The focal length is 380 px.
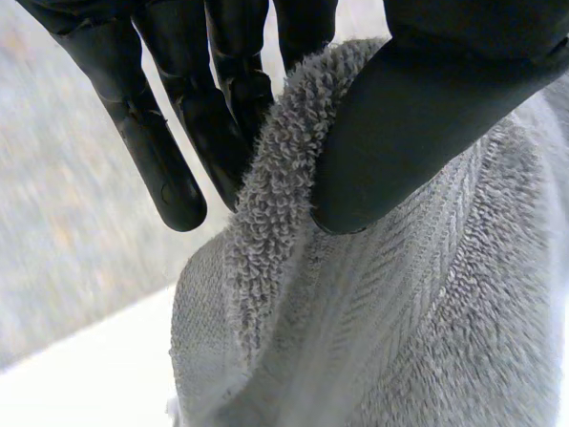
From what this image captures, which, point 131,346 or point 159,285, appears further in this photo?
point 159,285

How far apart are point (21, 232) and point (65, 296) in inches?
4.36

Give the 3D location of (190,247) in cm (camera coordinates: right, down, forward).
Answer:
(-15.6, 5.7, 62.4)

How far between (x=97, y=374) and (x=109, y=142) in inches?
12.64

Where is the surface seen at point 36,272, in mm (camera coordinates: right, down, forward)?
(-359, 86, 544)

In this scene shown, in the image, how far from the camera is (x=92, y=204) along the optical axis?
22.08 inches

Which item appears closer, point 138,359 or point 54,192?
point 138,359

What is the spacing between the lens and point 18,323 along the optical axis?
54.2 cm

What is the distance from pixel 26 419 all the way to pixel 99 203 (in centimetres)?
28.7

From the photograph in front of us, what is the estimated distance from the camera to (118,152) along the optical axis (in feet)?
1.85

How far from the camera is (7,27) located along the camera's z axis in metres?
0.50

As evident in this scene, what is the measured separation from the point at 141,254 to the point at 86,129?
0.20 metres

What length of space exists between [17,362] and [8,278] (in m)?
0.13

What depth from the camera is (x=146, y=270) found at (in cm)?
60.1

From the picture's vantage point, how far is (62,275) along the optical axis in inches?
21.93

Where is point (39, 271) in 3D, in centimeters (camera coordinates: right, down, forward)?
(-35.6, 8.5, 54.5)

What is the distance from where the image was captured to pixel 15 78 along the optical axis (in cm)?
50.9

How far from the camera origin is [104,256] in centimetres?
57.5

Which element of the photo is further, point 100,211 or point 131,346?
point 100,211

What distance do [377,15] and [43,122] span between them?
597mm

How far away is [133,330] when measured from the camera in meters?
0.51
